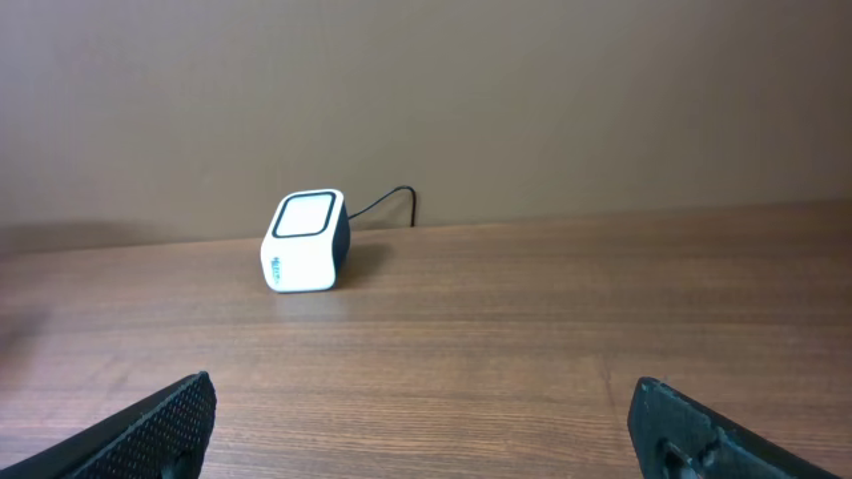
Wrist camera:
Query: Align with the white barcode scanner: left or right? Tell me briefly.
Result: Left!
Query: Along the direction of approach, how far does the white barcode scanner lie ahead of the tips in centimeters? Tell me briefly.
Result: Roughly 38.0 cm ahead of the tips.
